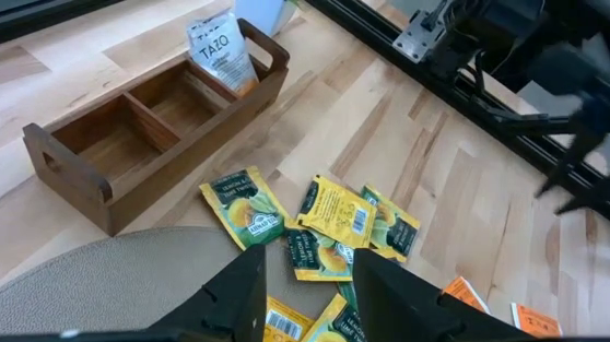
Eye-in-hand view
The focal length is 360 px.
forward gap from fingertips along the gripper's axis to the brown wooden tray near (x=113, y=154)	200 mm
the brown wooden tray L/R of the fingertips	left
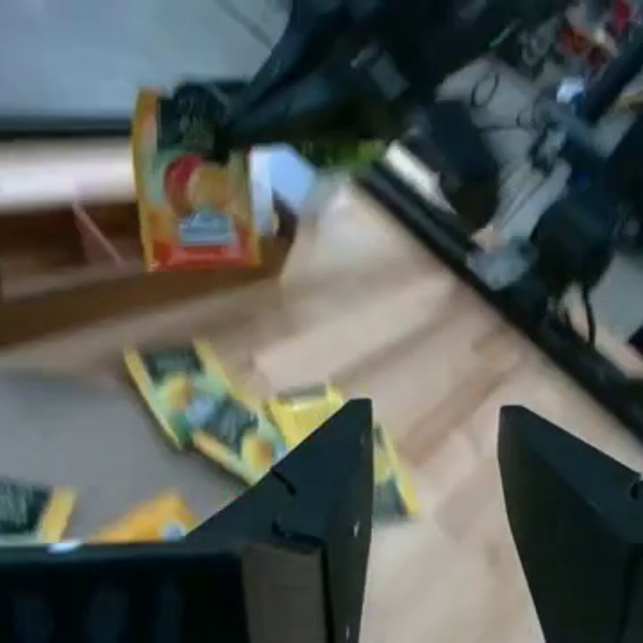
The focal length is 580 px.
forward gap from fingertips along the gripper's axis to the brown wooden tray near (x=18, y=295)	208 mm
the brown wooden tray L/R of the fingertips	left
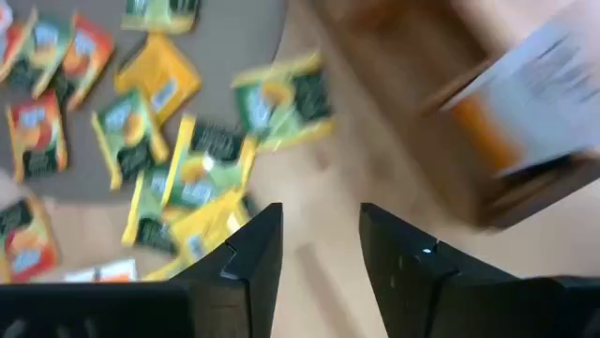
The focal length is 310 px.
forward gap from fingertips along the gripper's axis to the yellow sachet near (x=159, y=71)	190 mm
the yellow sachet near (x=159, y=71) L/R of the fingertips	left
